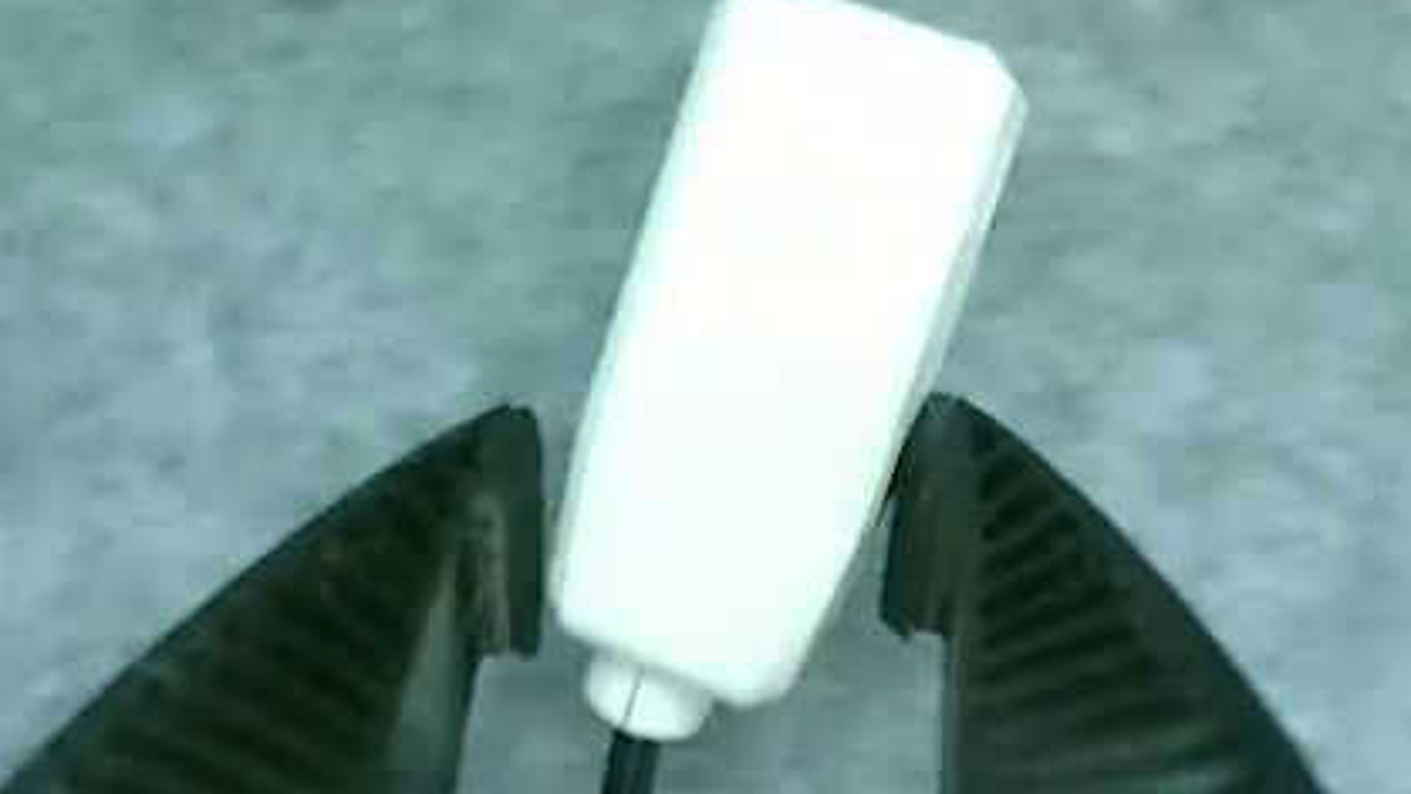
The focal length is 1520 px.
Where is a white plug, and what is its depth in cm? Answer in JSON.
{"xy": [794, 275], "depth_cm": 12.6}
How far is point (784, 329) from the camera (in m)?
0.124
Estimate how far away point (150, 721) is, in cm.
9.4
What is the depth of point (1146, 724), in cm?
9.4
